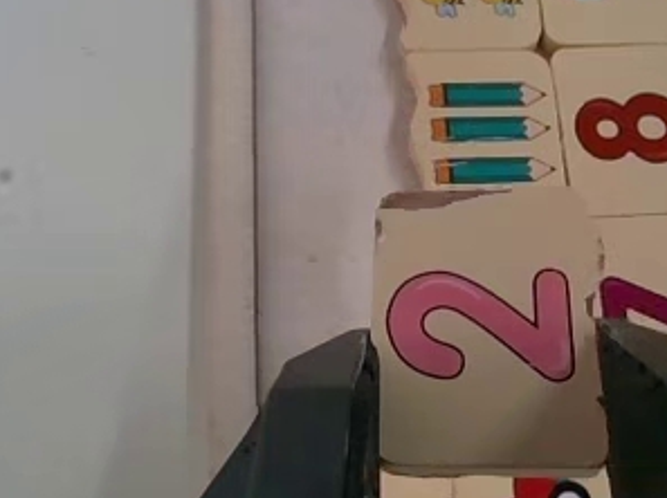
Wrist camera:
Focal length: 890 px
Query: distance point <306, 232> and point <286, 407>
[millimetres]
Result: 81mm
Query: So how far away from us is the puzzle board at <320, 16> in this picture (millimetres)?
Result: 173mm
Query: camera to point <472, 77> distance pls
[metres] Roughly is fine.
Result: 0.16m
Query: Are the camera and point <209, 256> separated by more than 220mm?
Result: no
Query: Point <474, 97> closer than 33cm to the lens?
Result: yes
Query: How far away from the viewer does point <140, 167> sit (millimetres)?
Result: 163mm
